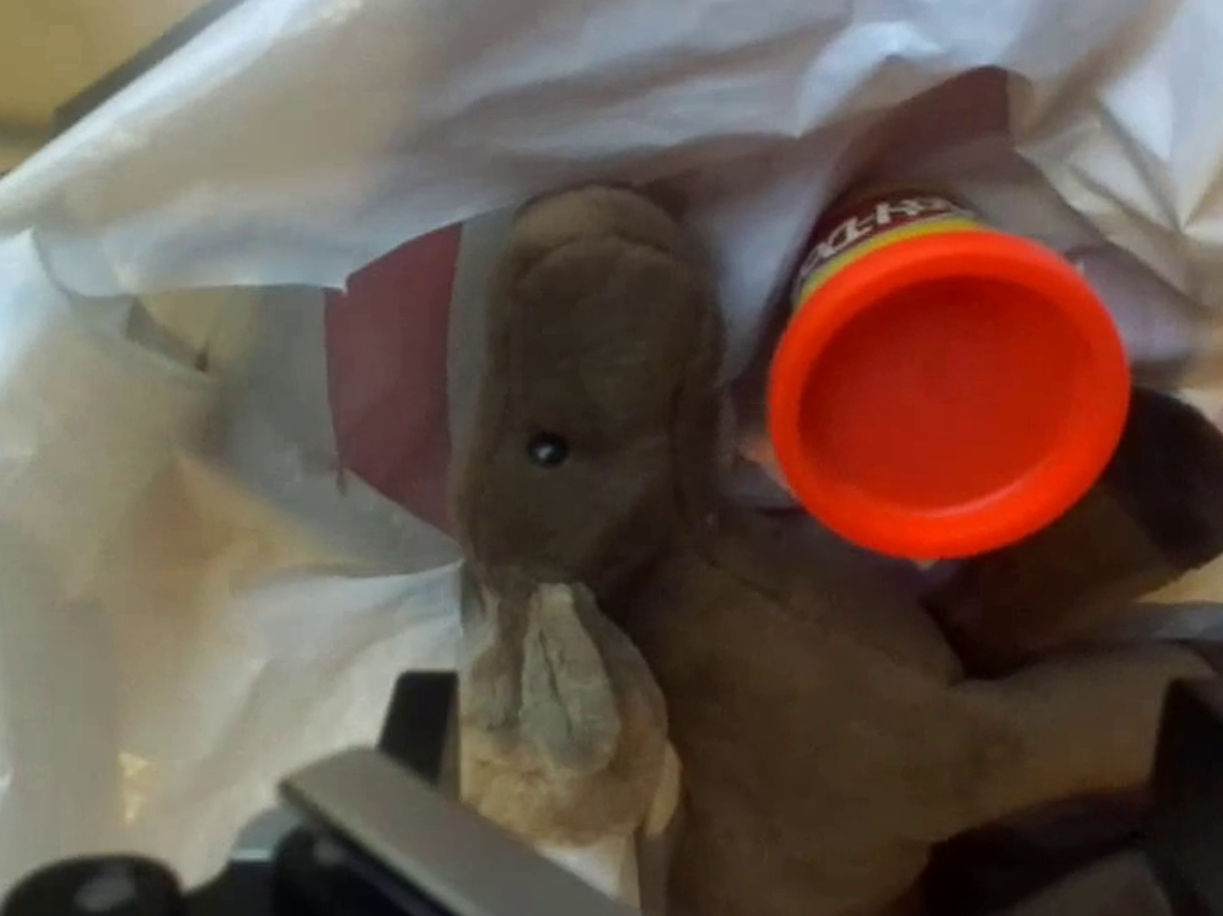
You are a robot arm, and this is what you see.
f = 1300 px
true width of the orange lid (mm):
52
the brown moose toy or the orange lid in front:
orange lid
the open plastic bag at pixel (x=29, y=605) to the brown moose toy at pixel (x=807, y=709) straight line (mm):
127
